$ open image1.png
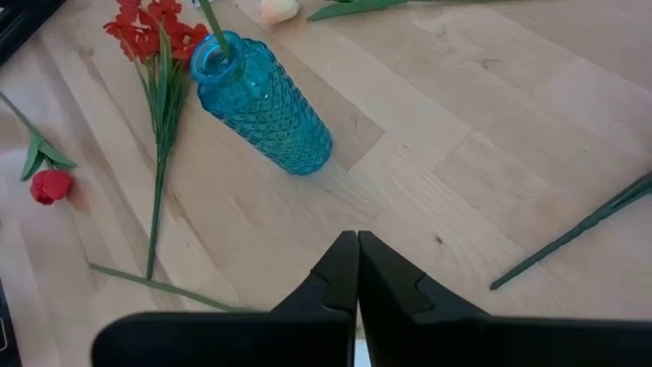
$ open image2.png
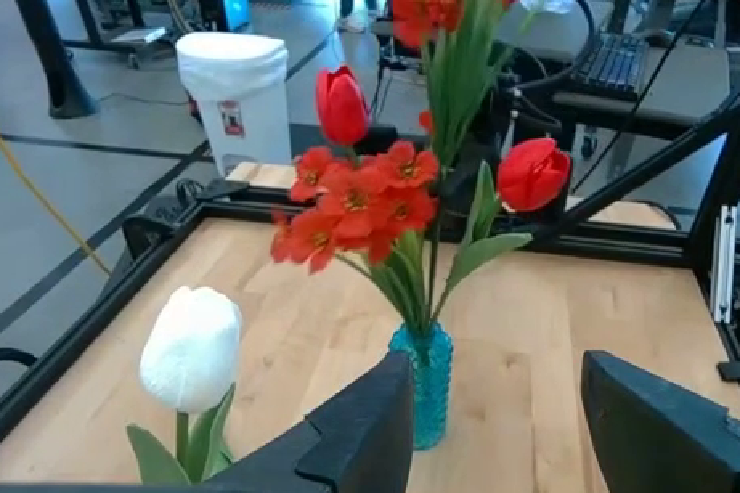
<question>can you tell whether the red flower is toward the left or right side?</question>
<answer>right</answer>
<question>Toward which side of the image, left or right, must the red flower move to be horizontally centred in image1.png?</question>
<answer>right</answer>
